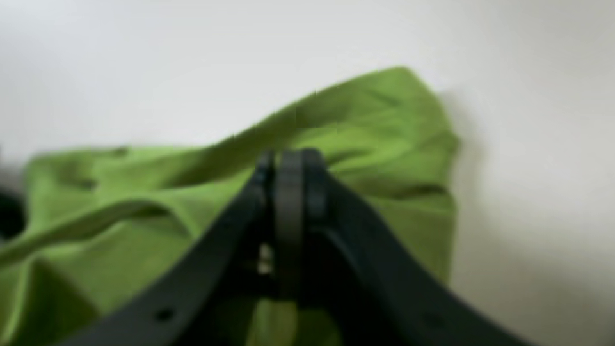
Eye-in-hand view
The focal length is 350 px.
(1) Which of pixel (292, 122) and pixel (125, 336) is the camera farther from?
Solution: pixel (292, 122)
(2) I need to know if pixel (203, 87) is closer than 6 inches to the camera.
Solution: No.
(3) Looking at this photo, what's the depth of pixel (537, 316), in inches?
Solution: 5.4
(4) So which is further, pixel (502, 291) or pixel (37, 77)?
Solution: pixel (37, 77)
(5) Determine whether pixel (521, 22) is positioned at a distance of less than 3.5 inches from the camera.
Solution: No.
